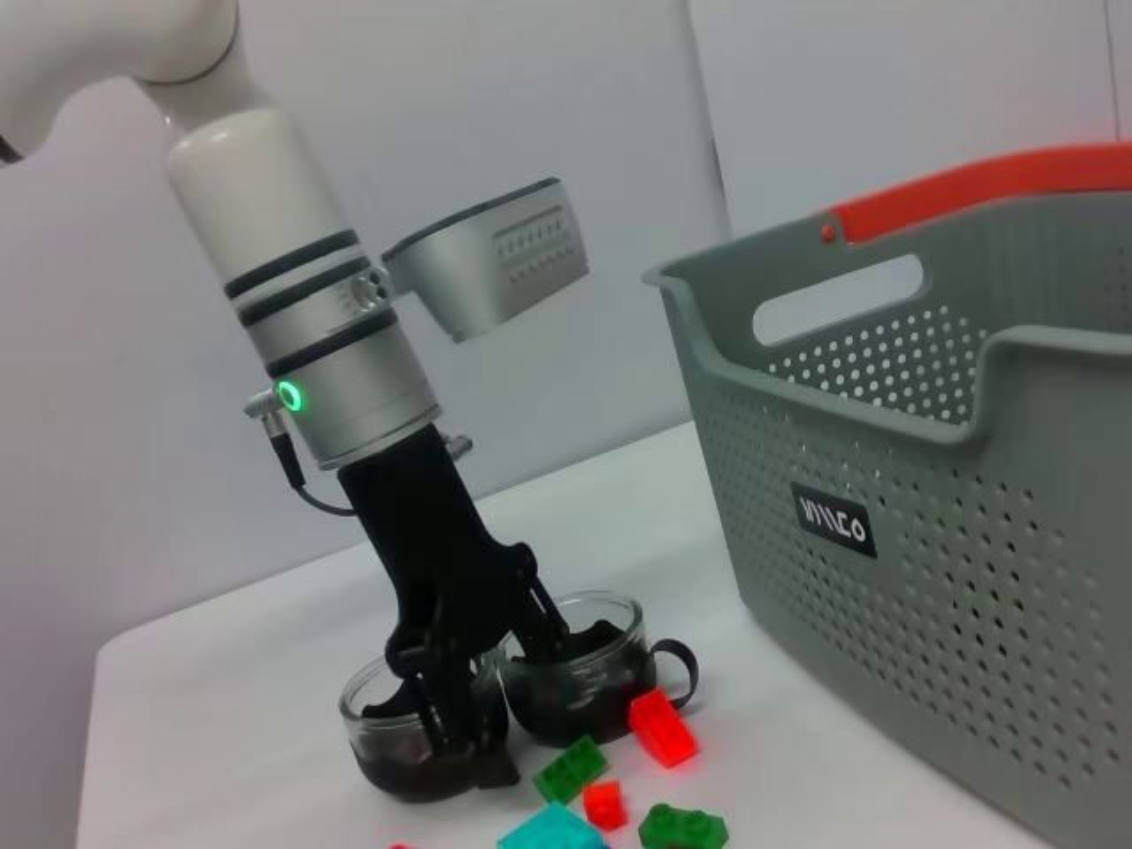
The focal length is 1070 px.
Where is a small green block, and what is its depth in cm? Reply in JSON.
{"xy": [579, 764], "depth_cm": 49.6}
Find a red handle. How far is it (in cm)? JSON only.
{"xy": [1086, 167], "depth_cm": 58.7}
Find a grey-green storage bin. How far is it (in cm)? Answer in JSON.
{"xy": [917, 458], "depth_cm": 36.7}
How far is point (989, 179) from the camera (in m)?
0.623
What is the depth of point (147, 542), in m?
0.860
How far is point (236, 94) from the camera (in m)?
0.444
